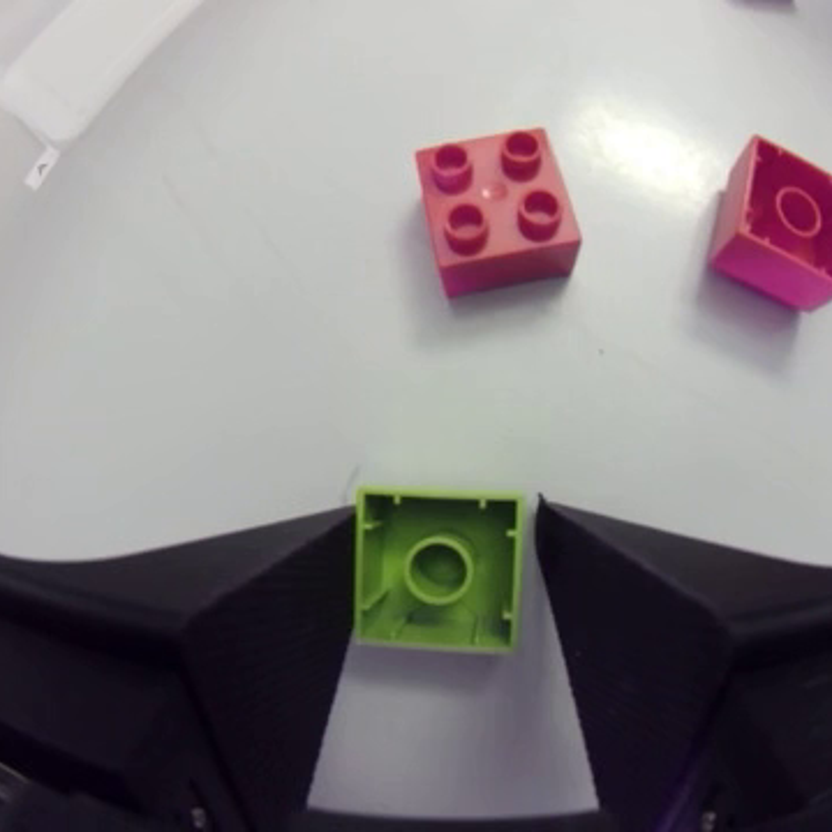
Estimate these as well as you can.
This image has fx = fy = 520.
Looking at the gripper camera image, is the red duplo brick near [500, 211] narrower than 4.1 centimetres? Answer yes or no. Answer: yes
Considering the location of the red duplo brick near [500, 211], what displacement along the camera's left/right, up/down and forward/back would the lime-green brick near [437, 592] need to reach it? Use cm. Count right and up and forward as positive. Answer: 1.3, 7.8, 1.3
